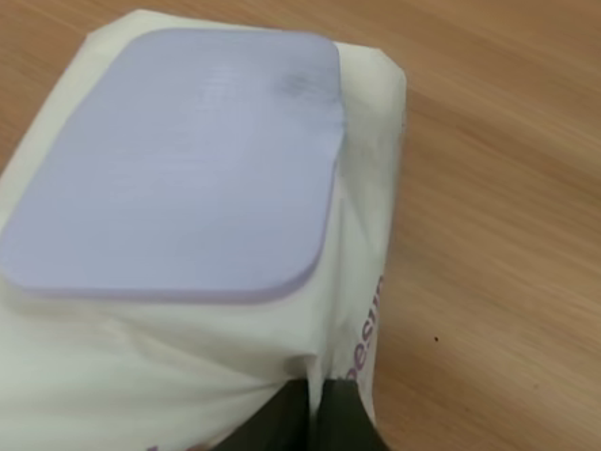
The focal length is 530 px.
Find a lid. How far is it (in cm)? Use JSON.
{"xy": [181, 162], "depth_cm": 13.0}
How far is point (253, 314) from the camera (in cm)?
10.9
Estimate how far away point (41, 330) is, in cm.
10.9
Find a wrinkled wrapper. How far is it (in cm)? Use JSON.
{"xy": [30, 387], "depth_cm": 10.7}
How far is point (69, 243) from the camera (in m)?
0.11
